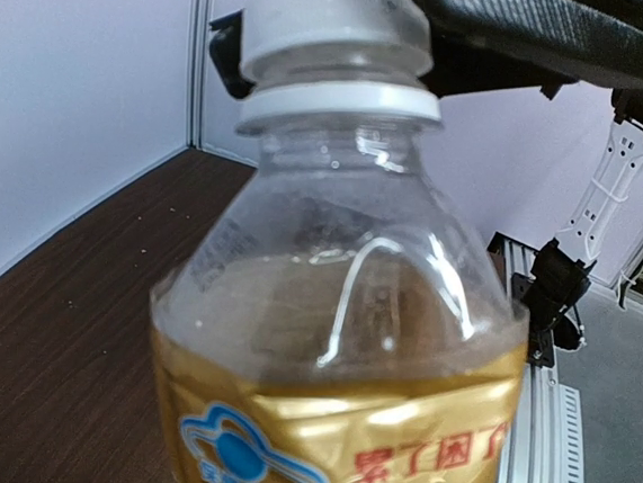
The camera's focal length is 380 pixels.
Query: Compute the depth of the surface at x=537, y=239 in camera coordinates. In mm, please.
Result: 695 mm
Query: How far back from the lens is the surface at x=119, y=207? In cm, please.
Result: 58.6 cm
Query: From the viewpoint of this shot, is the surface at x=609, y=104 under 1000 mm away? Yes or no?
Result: yes
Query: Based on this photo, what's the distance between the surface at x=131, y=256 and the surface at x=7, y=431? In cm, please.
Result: 30.0 cm
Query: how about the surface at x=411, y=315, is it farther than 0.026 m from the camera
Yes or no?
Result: yes
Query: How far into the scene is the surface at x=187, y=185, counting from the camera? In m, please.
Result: 0.672 m
